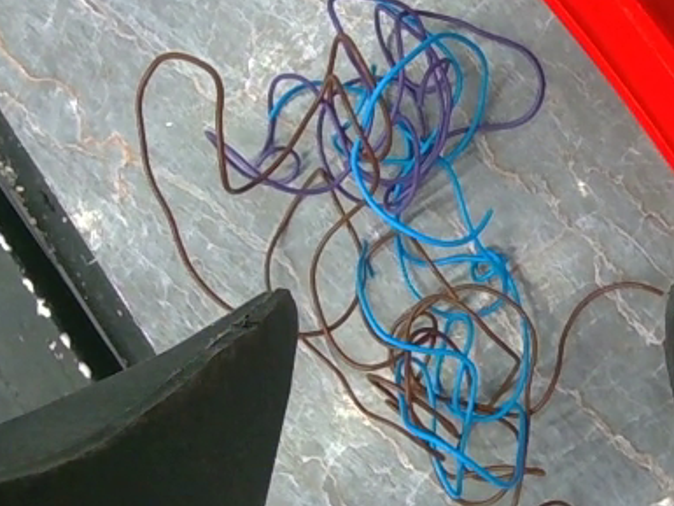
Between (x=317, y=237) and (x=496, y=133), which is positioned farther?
(x=317, y=237)

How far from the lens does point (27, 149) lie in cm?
34.5

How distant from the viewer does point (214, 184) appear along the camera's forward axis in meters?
0.316

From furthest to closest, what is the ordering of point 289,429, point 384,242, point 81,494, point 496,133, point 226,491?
point 289,429, point 384,242, point 496,133, point 226,491, point 81,494

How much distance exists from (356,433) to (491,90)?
0.147m

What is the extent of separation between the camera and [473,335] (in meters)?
0.287

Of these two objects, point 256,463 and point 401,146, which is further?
point 401,146

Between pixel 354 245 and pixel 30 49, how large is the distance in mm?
159

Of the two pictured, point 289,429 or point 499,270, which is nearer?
point 499,270

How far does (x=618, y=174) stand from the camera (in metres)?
0.255

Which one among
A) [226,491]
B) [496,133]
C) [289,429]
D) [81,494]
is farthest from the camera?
[289,429]

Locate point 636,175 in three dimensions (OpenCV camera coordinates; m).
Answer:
(0.105, -0.027, 0.253)

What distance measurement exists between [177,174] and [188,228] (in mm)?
22

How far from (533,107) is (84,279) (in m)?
0.209

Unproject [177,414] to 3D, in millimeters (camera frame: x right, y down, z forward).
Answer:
(-19, 20, 99)

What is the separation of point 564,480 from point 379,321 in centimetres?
9.4

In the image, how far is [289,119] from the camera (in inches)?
11.76

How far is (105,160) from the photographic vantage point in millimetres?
332

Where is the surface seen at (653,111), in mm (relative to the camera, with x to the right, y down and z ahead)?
(95, -43, 213)

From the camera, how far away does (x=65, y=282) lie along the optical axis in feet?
1.176

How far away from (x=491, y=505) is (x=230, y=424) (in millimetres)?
210

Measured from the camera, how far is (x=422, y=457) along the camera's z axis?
30.4cm

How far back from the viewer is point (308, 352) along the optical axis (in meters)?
0.315
